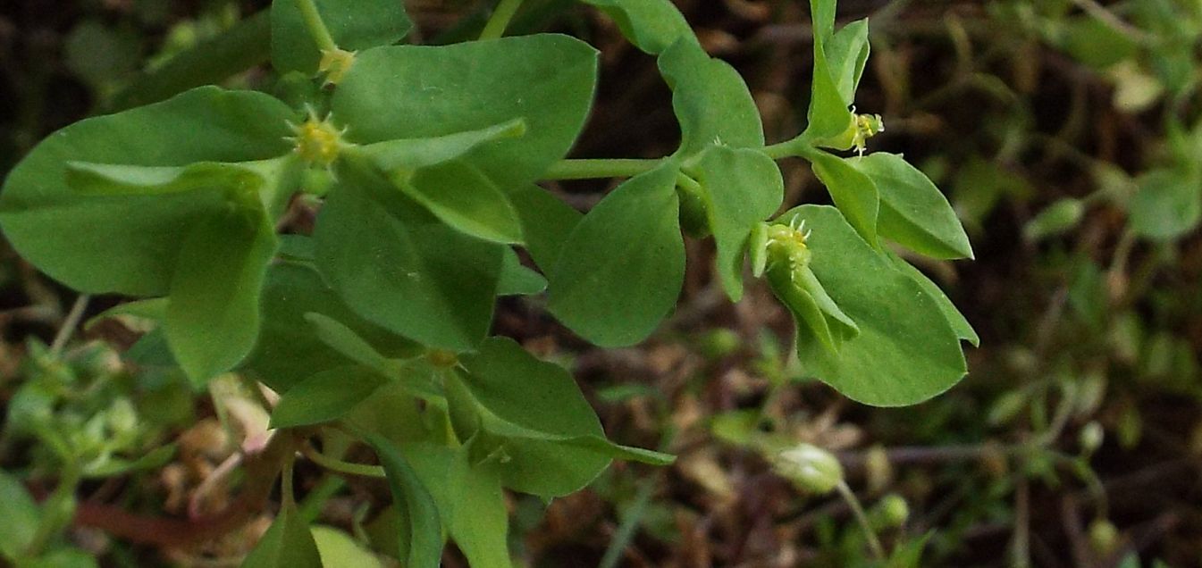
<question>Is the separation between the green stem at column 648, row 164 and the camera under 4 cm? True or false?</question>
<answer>False.</answer>
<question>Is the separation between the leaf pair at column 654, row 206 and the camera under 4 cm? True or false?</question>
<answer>False.</answer>
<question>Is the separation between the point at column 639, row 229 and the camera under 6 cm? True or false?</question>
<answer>False.</answer>
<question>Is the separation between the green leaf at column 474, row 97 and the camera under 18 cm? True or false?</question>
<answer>True.</answer>
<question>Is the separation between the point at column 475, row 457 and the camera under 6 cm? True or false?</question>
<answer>False.</answer>
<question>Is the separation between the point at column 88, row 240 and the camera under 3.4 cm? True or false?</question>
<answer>False.</answer>
